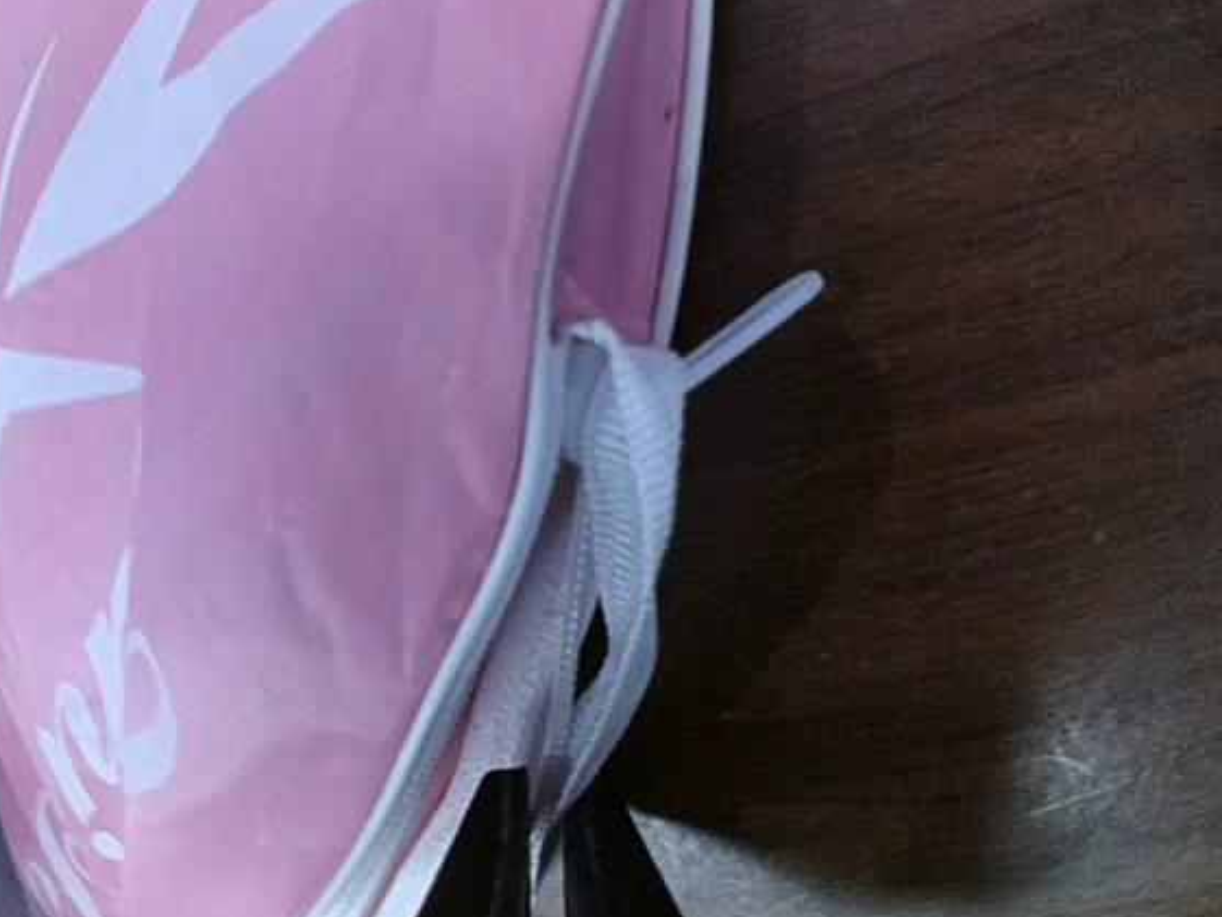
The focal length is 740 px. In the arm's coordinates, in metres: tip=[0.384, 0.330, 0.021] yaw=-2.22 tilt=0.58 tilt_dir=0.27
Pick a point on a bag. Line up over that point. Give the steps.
Bag: at (303, 181)
Going straight down, the gripper lands at: (547, 800)
Error right in the picture ≈ -0.037 m
Error up in the picture ≈ 0.086 m
Picture right, in the arm's axes = (cos(yaw), sin(yaw)) = (cos(-2.22), sin(-2.22)) = (-0.605, -0.797)
Picture up, in the arm's axes = (-sin(yaw), cos(yaw)) = (0.797, -0.605)
Move = error right × picture right + error up × picture up = -0.037 × (-0.605, -0.797) + 0.086 × (0.797, -0.605) = (0.091, -0.023) m
New position = tip + move = (0.384, 0.330) + (0.091, -0.023) = (0.475, 0.307) m
Distance to move = √(0.091² + (-0.023)²) = 0.094 m
Already lined up (within 0.02 m)? 0.094 ≥ 0.02, so no
